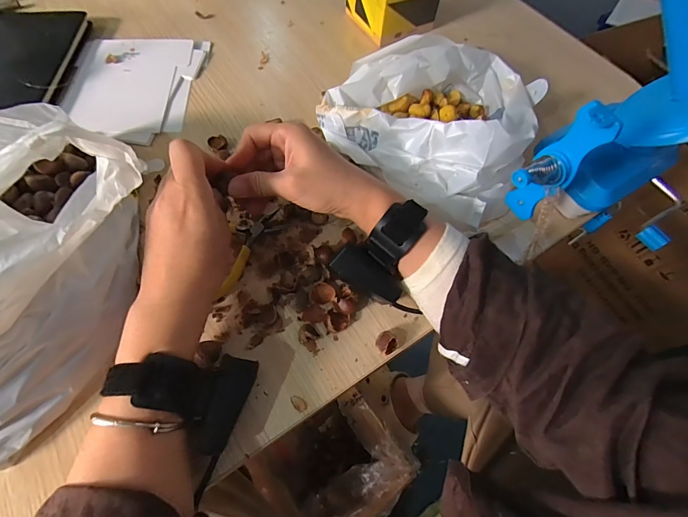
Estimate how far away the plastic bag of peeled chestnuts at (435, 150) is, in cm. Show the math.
Endpoints: (322, 99), (508, 210)
Actual size ≈ 25.2 cm
Apparent size = √((508 - 322)² + (210 - 99)²) = 217 px
Focal length ≈ 350 px
Depth = focal length × actual size / apparent size = 350 × 25.2 / 217 = 40.6 cm
